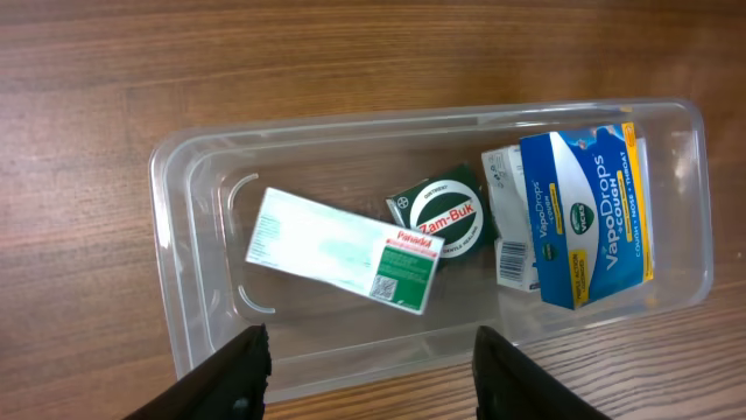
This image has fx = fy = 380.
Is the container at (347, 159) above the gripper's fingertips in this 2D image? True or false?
True.
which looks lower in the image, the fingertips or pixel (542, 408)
Pixel (542, 408).
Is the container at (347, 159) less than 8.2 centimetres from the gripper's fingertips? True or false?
False.
